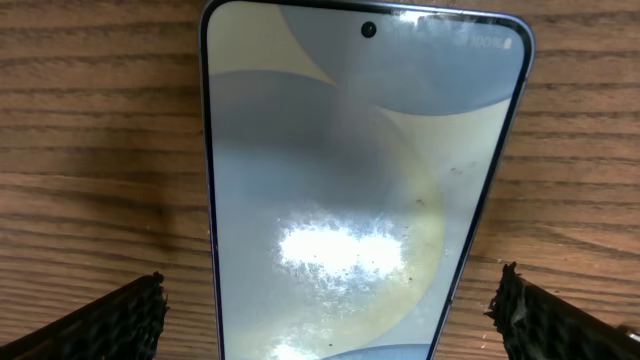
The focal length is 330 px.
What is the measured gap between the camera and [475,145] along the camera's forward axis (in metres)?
0.084

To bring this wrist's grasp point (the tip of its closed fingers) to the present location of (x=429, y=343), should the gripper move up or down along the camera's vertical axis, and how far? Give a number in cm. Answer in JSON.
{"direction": "down", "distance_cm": 2.5}

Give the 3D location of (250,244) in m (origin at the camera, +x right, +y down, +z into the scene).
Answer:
(-0.021, 0.019, 0.099)

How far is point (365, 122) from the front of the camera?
0.272ft

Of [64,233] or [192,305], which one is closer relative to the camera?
[192,305]

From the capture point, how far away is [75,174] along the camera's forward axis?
0.315 feet

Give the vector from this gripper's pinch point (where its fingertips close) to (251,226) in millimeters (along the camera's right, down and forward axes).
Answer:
(-20, -20, 1)

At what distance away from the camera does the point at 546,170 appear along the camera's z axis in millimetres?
94

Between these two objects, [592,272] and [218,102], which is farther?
[592,272]

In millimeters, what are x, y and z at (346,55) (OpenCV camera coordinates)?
(6, -30, 77)

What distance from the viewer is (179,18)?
0.079m

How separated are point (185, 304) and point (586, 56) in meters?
0.116

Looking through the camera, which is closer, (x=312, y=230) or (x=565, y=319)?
(x=565, y=319)

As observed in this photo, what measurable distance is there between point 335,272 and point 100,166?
7.7 centimetres

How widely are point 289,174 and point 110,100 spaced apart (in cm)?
5.2

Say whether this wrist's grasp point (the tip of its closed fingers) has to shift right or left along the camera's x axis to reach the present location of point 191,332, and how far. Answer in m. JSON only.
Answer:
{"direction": "left", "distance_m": 0.030}

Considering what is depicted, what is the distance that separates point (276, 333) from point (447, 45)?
104 millimetres

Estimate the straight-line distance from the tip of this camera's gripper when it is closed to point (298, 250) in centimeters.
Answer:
1.4

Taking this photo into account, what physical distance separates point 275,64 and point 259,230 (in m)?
0.047

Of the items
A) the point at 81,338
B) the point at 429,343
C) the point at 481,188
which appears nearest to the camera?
the point at 81,338

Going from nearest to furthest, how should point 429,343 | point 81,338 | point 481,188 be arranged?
point 81,338 < point 481,188 < point 429,343

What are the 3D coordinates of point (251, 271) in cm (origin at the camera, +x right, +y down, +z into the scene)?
(-2.2, 2.9, 10.3)

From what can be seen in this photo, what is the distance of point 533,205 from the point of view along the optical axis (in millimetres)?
99

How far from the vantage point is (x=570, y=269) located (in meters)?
0.109

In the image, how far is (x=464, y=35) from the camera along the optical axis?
0.073m

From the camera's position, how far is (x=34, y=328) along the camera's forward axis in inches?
4.83
